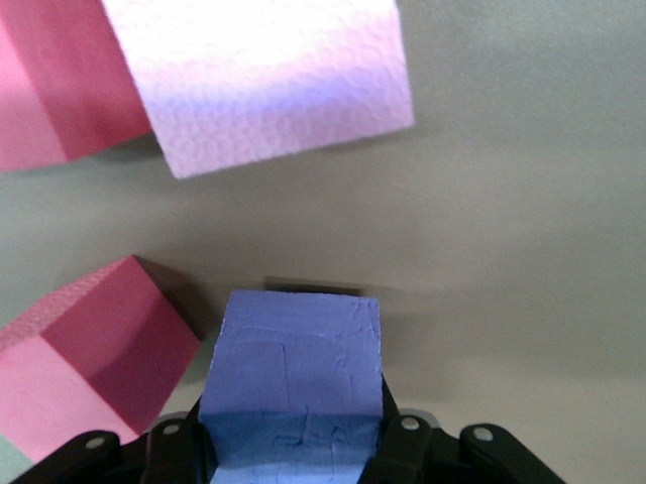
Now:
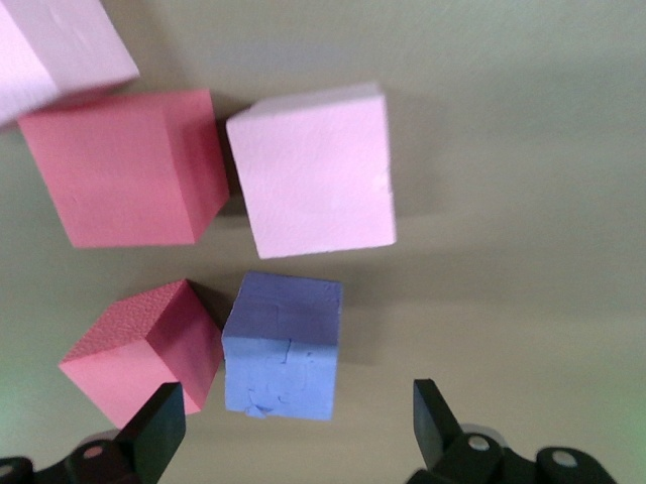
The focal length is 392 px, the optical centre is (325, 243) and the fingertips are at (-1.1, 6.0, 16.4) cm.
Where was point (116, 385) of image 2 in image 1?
[19, 404]
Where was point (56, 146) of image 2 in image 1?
out of view
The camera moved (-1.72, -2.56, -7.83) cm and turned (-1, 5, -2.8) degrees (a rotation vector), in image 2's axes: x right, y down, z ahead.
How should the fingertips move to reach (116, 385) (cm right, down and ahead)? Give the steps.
In image 1: (19, 404)
Lens distortion: small
Corrected for the turn = (19, 404) rotated by (1, -5, 2.8) degrees = (-46, 391)
Parallax in x = -46 - 116 = -162 px
Pixels from centre = -46 - 325 = -371 px
Depth = (focal length × move right - pixels from centre × move ahead) / parallax = (392 × (-1.72) - (-371) × (-7.83)) / (-162) = (-674.24 - 2904.93) / (-162) = -3579.17 / (-162) = 22.1 cm
Right of the camera ≈ -12.0 cm
Down from the camera ≈ 8.1 cm
Offset = (right, down, depth) - fingertips = (-12.0, 8.1, 22.1) - (-1.1, 6.0, 16.4) = (-10.9, 2.1, 5.7) cm
Would the fingertips close on that exact spot? no
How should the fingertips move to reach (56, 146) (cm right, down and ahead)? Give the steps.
In image 1: out of view, so can't triangulate
Depth by eye ≈ 15.3 cm
Right of the camera ≈ -10.7 cm
Down from the camera ≈ -3.8 cm
Offset = (right, down, depth) - fingertips = (-10.7, -3.8, 15.3) - (-1.1, 6.0, 16.4) = (-9.6, -9.8, -1.1) cm
Would the fingertips close on that exact spot? no
